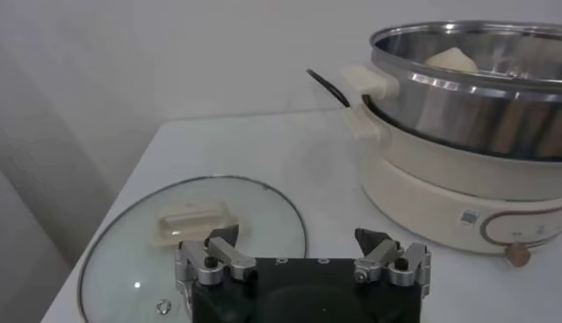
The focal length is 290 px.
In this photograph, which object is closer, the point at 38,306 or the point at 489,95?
the point at 489,95

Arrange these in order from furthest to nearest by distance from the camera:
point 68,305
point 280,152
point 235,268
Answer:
point 280,152 > point 68,305 > point 235,268

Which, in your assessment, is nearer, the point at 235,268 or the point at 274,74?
the point at 235,268

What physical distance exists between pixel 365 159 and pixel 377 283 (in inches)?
11.64

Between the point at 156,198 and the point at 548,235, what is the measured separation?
515 mm

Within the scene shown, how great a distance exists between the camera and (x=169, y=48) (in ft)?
1.91

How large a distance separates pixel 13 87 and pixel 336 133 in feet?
2.20

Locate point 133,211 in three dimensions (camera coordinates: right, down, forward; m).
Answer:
(-0.220, 0.066, 0.427)

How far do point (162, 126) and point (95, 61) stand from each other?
0.581 feet

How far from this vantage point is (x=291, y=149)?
22.48 inches

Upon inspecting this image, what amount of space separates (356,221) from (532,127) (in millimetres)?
226

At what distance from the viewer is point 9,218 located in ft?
1.87

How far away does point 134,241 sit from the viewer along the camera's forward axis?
37.7cm

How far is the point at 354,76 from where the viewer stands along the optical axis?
34.8cm

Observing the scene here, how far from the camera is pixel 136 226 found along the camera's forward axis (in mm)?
401

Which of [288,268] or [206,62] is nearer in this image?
[288,268]

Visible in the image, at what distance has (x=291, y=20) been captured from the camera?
22.81 inches

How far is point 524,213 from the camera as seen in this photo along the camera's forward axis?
0.31 metres

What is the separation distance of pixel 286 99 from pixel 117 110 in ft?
1.24

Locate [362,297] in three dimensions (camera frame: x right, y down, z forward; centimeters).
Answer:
(3.7, 6.1, 13.3)

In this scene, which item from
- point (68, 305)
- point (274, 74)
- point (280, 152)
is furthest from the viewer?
point (274, 74)

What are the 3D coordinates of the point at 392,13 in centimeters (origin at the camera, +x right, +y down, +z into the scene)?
(23.0, -31.6, 59.5)

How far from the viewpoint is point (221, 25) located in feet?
1.87
